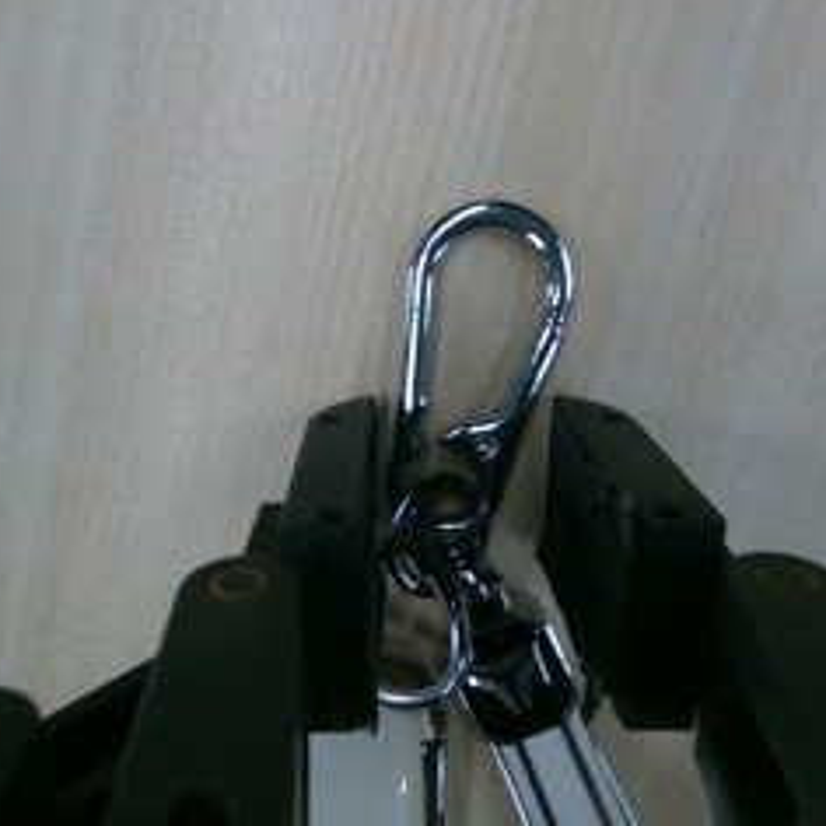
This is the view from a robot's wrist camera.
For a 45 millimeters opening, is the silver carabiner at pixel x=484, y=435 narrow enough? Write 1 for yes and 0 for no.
1
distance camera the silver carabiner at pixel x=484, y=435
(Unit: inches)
4.1
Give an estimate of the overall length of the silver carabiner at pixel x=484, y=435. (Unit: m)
0.045
